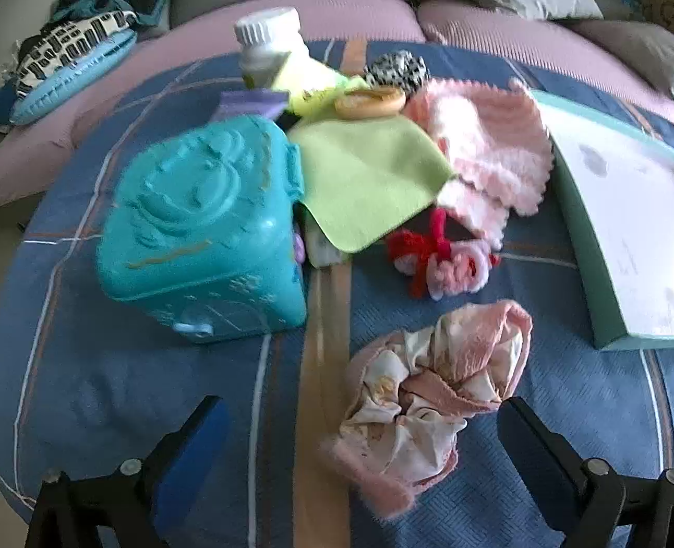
> Which is the more distant of the turquoise plastic box at pixel x=201, y=231 and the blue striped blanket at pixel x=154, y=393?
the blue striped blanket
> Which is the more distant of the surface at x=566, y=345 and the crumpled pink-and-cream cloth at pixel x=431, y=398?
the surface at x=566, y=345
> Which is the more distant of the surface at x=399, y=54 and the surface at x=307, y=231?
the surface at x=399, y=54
> Which is the more distant of the surface at x=556, y=280 and the surface at x=496, y=310?
the surface at x=556, y=280
> How far off is the surface at x=332, y=177 from whoever took this picture? Round it.
14 centimeters
> Give me the depth of the surface at x=314, y=181. Round it.
14 centimeters
> The crumpled pink-and-cream cloth at pixel x=431, y=398 from the blue striped blanket at pixel x=154, y=393, distance? Round it.
14 centimeters
> What's the straight distance from the turquoise plastic box at pixel x=201, y=231 over to the surface at x=496, y=310? Round it.
11 centimeters
